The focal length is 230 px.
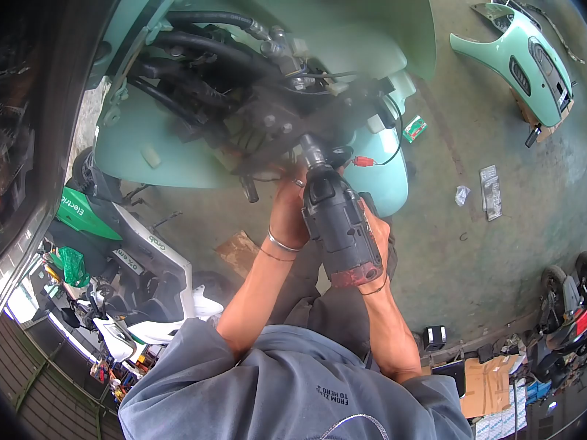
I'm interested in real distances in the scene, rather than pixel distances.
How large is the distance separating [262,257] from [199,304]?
1.339m

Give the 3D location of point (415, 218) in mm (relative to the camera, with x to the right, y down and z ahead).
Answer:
(690, -6, 1150)

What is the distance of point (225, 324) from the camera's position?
35.4 cm

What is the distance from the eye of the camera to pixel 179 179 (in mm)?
316

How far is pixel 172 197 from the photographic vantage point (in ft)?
4.976

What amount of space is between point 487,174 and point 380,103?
1.201 meters

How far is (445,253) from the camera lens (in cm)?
120.1

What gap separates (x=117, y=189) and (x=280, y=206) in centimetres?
152.1

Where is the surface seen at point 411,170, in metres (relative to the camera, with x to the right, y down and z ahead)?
(0.580, -0.244, 0.987)

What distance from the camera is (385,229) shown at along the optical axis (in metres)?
0.267

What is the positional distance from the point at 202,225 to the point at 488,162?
190.7 centimetres

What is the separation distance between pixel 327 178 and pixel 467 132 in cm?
109.7

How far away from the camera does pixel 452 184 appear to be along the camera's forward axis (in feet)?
3.216

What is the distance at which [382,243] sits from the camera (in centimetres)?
25.9

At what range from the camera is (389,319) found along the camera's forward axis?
296 millimetres

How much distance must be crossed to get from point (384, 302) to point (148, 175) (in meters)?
0.383

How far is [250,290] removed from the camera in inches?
13.53

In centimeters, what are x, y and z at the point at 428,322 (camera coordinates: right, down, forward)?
(120.1, 92.7, 161.4)
